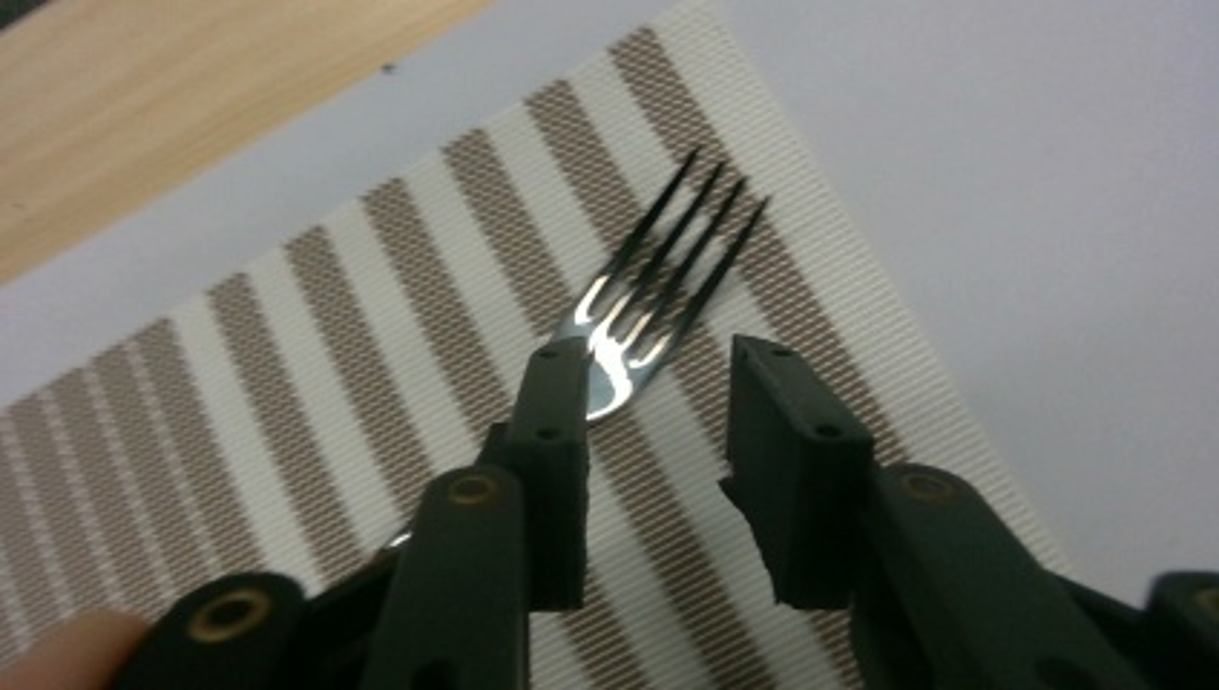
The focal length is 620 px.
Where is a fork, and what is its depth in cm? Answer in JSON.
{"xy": [633, 334], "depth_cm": 14.0}
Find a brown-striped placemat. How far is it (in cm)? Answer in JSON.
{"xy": [234, 449], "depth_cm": 14.8}
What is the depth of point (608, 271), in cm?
14.3
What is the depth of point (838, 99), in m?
0.14
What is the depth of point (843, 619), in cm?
12.6
